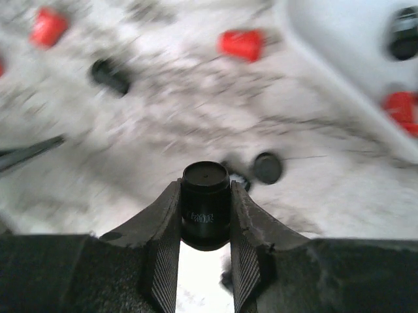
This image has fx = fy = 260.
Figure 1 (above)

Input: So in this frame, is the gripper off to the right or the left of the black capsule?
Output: right
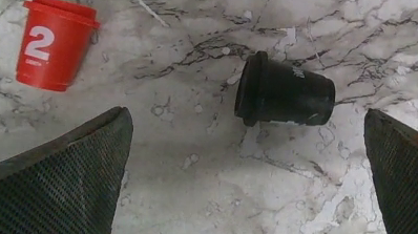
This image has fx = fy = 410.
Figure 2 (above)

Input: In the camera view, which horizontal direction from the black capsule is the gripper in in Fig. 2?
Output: left
